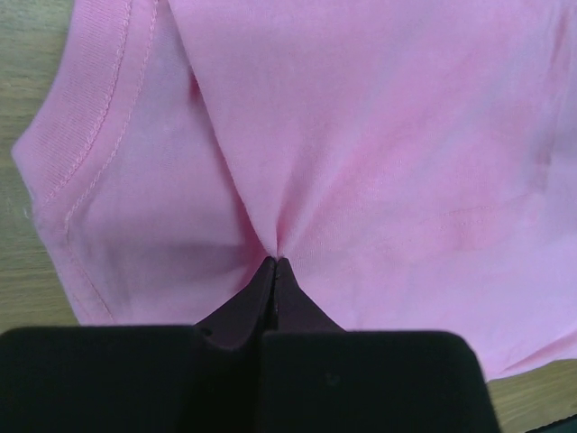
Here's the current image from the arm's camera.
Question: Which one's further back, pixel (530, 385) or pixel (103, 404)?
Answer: pixel (530, 385)

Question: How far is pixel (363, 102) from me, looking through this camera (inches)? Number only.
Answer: 6.0

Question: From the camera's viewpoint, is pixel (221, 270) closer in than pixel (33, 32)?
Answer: Nope.

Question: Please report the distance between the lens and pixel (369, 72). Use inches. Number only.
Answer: 5.8

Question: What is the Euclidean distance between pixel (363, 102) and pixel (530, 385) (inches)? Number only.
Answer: 12.2

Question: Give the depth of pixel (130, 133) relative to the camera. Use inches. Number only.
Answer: 4.9

